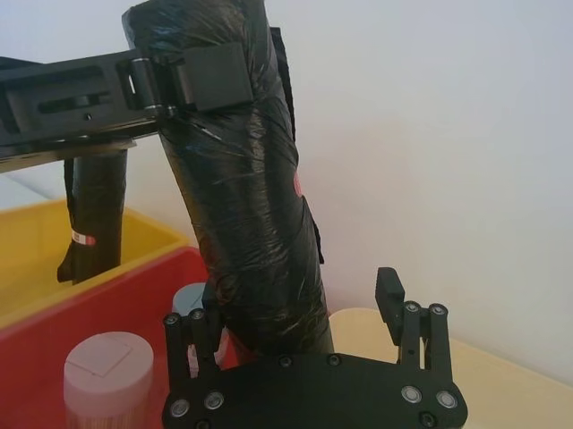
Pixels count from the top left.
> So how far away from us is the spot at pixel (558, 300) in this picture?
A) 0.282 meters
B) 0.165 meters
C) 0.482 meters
A)
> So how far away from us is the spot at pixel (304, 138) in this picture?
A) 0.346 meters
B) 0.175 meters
A)
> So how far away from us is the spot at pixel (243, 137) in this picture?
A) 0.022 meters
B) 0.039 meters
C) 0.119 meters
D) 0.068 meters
C)
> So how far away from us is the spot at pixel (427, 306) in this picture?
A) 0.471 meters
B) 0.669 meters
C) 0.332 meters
C)
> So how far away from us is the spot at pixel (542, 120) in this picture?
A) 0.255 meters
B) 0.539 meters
A)
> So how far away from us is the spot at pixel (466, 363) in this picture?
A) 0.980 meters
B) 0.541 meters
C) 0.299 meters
C)
